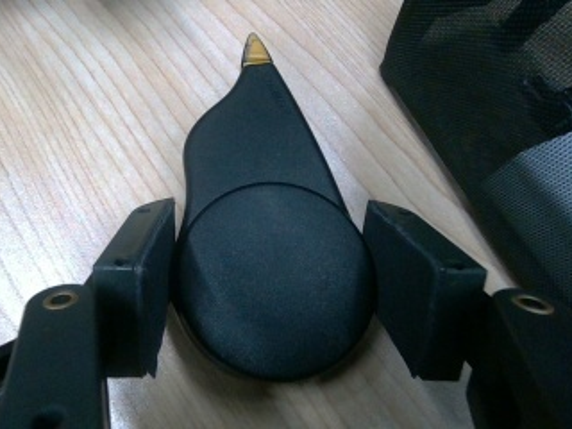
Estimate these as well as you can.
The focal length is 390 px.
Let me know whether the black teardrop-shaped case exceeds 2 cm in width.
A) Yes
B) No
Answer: A)
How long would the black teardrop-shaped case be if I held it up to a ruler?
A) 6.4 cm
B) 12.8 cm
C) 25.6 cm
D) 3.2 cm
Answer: A)
